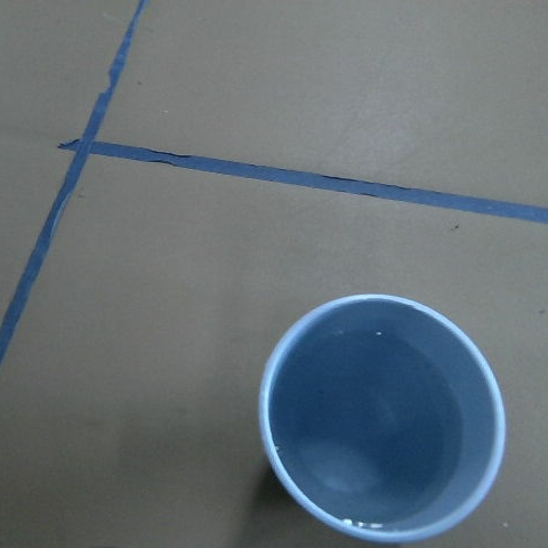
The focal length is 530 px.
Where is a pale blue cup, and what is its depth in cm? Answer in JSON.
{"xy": [383, 417], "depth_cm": 24.7}
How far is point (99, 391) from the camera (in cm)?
28.7
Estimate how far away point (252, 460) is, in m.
0.266
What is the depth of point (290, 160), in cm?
33.5
